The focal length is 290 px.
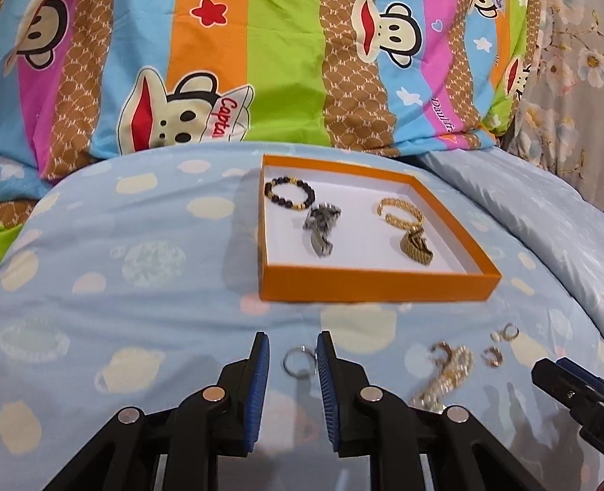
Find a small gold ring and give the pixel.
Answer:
(492,356)

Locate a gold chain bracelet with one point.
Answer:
(406, 226)

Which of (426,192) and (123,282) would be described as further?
(426,192)

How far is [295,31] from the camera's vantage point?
16.72 inches

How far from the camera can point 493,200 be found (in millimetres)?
395

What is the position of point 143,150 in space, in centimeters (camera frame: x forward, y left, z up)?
(37.0, 24.1, 15.0)

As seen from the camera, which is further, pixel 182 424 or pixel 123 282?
pixel 123 282

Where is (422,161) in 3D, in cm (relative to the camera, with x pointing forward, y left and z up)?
(53.2, -24.7, 17.6)

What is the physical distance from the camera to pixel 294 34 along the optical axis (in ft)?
1.392

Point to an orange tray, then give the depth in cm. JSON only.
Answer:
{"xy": [376, 289], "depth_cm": 19.1}

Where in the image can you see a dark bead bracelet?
(290, 193)

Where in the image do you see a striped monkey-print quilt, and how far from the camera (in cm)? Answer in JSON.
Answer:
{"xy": [200, 57], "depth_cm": 36.0}

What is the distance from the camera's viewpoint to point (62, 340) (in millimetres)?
125

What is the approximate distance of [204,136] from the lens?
1.362 feet

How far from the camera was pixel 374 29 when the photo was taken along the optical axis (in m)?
0.485

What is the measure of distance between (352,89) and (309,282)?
0.465m

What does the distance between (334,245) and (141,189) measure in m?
0.219

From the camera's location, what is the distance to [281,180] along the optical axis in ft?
1.095

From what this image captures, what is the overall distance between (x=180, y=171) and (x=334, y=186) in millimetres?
195

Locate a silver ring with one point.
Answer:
(295, 362)

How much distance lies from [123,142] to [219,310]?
34.4cm

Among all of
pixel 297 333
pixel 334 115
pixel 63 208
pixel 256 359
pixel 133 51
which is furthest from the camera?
pixel 334 115

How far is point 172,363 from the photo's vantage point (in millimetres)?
137
